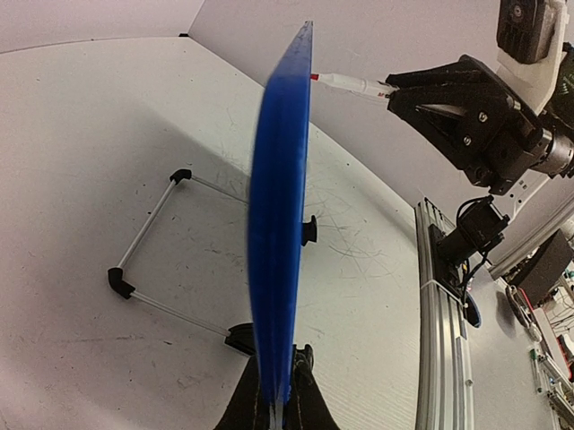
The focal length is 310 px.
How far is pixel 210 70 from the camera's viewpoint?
1.917 feet

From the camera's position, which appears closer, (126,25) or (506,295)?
(126,25)

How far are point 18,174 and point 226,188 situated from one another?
228 millimetres

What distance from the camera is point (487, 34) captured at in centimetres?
47.1

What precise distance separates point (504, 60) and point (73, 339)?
0.345m

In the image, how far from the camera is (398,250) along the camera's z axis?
48.4cm

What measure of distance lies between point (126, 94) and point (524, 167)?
17.89 inches

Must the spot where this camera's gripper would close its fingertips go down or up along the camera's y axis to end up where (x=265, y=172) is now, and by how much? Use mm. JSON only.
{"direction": "up", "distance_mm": 57}

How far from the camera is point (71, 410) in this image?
126mm

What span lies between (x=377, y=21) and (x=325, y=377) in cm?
66.2

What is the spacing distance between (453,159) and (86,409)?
293 millimetres

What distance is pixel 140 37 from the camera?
1.869 ft

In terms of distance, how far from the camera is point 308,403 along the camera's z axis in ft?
0.208

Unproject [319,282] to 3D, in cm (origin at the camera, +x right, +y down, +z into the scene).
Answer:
(4.4, 8.1, 32.8)

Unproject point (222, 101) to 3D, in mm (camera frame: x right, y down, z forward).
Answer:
(-99, -189, 509)

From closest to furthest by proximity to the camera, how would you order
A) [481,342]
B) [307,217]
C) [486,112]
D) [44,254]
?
[486,112], [44,254], [307,217], [481,342]

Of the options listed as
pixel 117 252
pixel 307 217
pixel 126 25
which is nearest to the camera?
pixel 117 252

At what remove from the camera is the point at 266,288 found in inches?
1.84

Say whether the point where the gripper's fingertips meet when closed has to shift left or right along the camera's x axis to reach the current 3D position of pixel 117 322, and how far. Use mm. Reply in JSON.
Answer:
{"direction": "left", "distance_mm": 114}

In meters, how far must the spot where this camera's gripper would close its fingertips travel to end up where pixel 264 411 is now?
0.032

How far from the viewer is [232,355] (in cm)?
21.7

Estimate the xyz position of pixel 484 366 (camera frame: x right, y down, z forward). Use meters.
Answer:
(0.347, 0.266, 0.388)

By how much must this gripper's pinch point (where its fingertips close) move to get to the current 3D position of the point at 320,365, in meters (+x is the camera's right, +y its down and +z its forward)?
(0.037, 0.089, 0.157)

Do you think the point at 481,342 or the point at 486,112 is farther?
the point at 481,342

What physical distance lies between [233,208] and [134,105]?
203mm

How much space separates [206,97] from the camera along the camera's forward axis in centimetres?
48.9

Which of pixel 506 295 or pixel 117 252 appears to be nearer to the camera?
pixel 117 252
